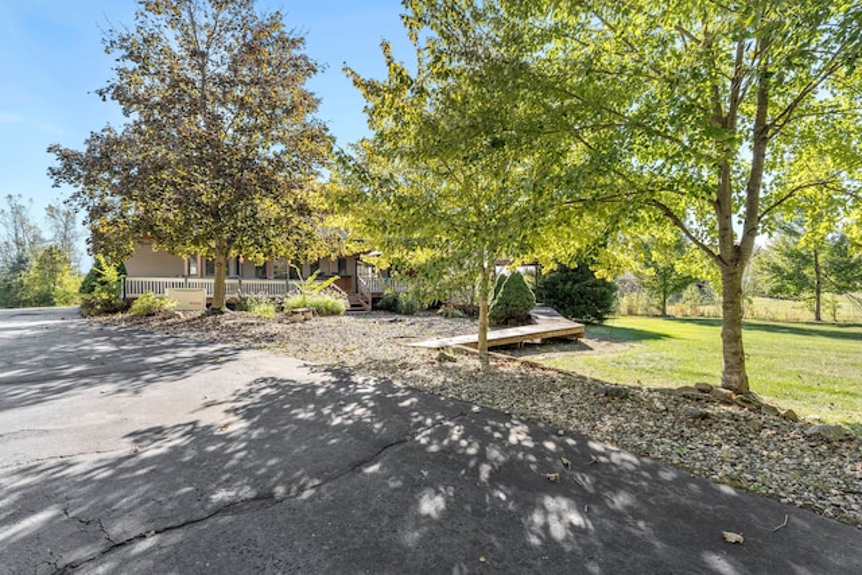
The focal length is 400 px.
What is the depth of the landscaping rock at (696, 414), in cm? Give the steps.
Edges: (683, 411), (709, 417)
Actual size ≈ 29.6 cm
Apparent size = √((709 − 683)² + (417 − 411)²) = 27 px
Depth = focal length × actual size / apparent size = 400 × 29.6 / 27 = 438.5 cm
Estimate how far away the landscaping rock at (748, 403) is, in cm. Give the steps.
Edges: (734, 397), (759, 407)
Actual size ≈ 33.5 cm
Apparent size = √((759 − 734)² + (407 − 397)²) = 27 px
Depth = focal length × actual size / apparent size = 400 × 33.5 / 27 = 496.3 cm
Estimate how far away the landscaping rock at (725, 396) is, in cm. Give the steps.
Edges: (711, 391), (736, 398)
Actual size ≈ 32.9 cm
Apparent size = √((736 − 711)² + (398 − 391)²) = 26 px
Depth = focal length × actual size / apparent size = 400 × 32.9 / 26 = 506.2 cm
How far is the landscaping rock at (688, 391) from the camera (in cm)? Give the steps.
Edges: (674, 389), (702, 394)
Actual size ≈ 37.6 cm
Apparent size = √((702 − 674)² + (394 − 389)²) = 28 px
Depth = focal length × actual size / apparent size = 400 × 37.6 / 28 = 537.1 cm
